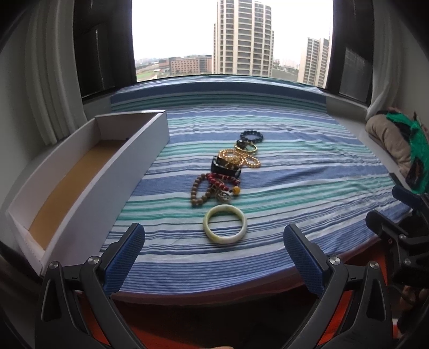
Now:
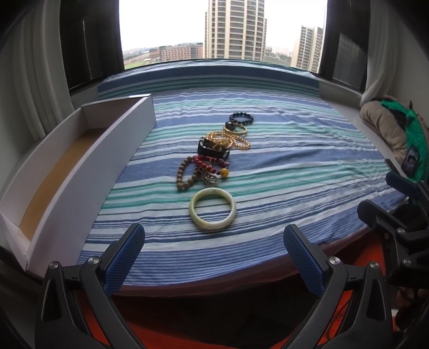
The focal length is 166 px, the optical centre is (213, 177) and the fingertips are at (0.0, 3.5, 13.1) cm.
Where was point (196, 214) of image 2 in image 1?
[209, 228]
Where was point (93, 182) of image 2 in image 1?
[109, 195]
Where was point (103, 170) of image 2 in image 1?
[120, 183]
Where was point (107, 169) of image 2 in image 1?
[123, 182]
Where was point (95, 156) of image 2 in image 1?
[112, 170]
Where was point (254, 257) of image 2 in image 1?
[263, 269]
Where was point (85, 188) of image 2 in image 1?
[102, 200]
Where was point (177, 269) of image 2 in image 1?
[191, 280]
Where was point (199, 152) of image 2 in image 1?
[212, 170]
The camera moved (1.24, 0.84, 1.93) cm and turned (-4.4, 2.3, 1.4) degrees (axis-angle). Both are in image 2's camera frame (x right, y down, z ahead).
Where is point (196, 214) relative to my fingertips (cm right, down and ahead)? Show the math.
In image 1: (209, 228)
Lens distortion: small
Without the rotation = (209, 228) rotated by (4.4, -2.3, -1.4) degrees = (204, 215)
Shift in x = 204 - 196 = 8 px, too small to triangulate
Depth by eye ≈ 27.3 cm
Right of the camera = (x - centre x) · depth / focal length = (196 - 213) · 27.3 / 166 = -2.8 cm
Down from the camera = (y - centre y) · depth / focal length = (214 - 177) · 27.3 / 166 = 6.1 cm
From the fingertips = (right, down, depth) - fingertips = (-2.8, 6.1, 27.3) - (0.0, 3.5, 13.1) = (-2.8, 2.6, 14.2) cm
Would the fingertips close on that exact spot? no
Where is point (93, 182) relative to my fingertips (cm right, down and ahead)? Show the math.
In image 1: (109, 195)
Lens distortion: too large to triangulate
Depth by eye ≈ 24.4 cm
Right of the camera ≈ -21.8 cm
Down from the camera ≈ 0.9 cm
From the fingertips = (right, down, depth) - fingertips = (-21.8, 0.9, 24.4) - (0.0, 3.5, 13.1) = (-21.8, -2.6, 11.3) cm
Would the fingertips close on that exact spot? no
